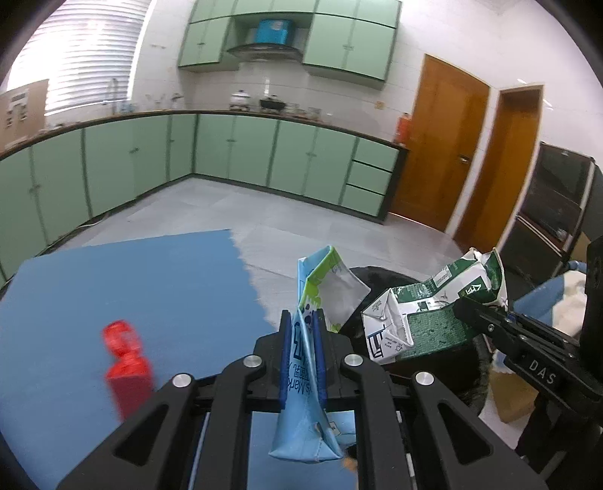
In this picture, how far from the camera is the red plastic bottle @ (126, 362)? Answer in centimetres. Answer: 16.8
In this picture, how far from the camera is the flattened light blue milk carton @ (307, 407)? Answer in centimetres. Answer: 9.0
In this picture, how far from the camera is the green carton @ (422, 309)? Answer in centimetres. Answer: 16.0
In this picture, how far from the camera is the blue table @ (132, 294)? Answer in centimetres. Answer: 28.0
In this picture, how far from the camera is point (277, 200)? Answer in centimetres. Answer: 202.9
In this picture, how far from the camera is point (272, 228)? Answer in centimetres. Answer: 157.7
